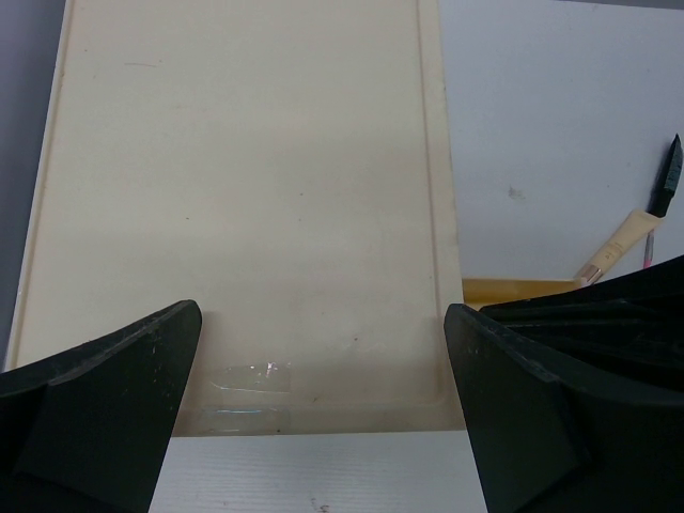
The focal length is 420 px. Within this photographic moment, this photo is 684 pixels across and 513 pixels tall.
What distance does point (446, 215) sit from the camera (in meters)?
0.171

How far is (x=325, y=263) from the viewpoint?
16.4 cm

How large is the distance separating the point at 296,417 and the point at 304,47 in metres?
0.157

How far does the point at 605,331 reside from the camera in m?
0.157

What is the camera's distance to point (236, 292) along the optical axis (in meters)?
0.158

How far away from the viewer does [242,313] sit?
0.156 meters

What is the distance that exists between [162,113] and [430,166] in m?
0.115

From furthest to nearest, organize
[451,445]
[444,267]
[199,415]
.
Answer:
[451,445] > [444,267] > [199,415]

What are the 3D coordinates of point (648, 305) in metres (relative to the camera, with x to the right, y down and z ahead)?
(0.115, 0.015, 0.153)

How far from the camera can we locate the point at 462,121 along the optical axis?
453mm

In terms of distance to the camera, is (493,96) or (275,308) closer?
(275,308)

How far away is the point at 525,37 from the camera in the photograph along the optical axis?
484 millimetres

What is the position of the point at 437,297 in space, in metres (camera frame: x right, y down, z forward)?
(0.039, 0.013, 0.163)

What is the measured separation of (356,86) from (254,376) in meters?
0.129

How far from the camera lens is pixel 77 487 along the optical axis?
0.270 feet

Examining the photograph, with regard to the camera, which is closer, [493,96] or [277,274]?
[277,274]

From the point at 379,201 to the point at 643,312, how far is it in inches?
4.23
